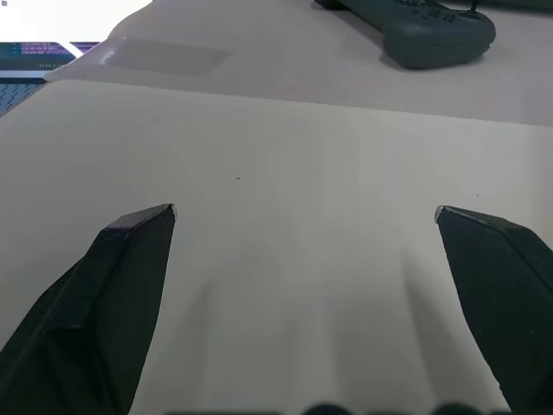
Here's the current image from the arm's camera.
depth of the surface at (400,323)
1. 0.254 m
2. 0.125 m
2
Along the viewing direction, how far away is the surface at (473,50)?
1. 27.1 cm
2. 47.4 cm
1
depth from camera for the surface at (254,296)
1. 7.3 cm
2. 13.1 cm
2
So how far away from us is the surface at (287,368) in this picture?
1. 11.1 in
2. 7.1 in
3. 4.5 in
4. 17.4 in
3
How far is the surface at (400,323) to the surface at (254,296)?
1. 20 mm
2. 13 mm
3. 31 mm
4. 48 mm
4
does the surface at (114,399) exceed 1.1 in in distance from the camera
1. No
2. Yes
2
